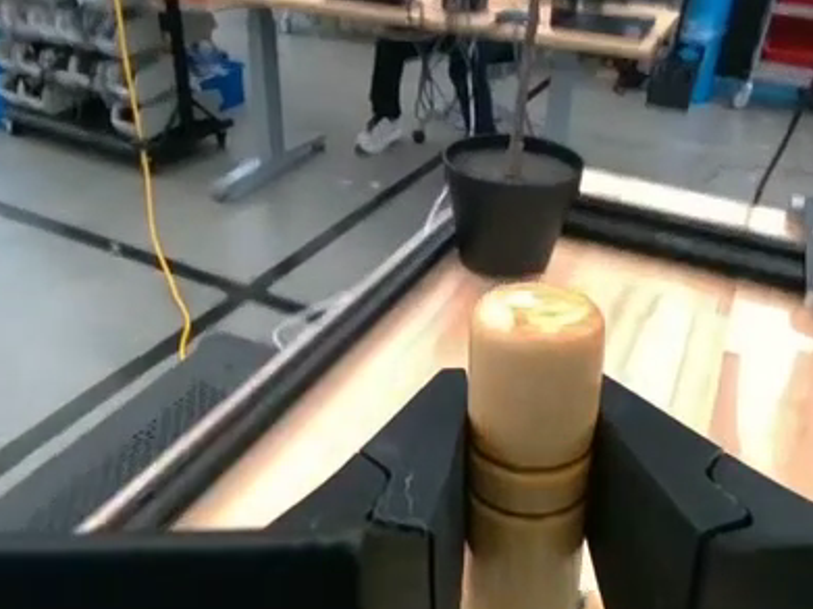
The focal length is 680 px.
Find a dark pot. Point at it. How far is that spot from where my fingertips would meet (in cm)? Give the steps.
Where the fingertips would meet: at (523, 406), depth ~ 11.0 cm
Dark pot: at (508, 210), depth ~ 53.9 cm
Ahead = object depth - fingertip depth = 53.9 - 11.0 = 42.9 cm
Right of the fingertips ~ 2.8 cm
Down from the fingertips ~ -8.1 cm
Distance = sqrt(ahead**2 + right**2 + down**2) = sqrt(42.9**2 + 2.8**2 + (-8.1)**2) = 43.7 cm
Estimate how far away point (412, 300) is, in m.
0.550
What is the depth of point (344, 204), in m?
2.631
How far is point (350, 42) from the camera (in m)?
4.696
